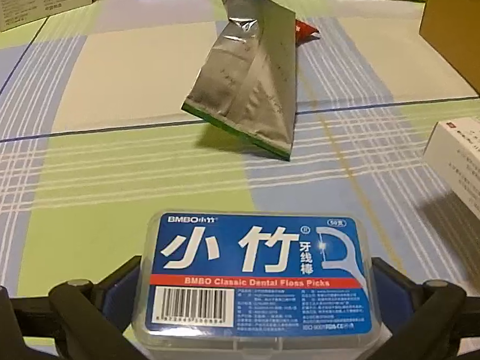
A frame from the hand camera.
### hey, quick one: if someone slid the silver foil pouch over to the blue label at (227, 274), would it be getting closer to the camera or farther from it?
closer

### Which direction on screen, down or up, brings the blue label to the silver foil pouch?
up

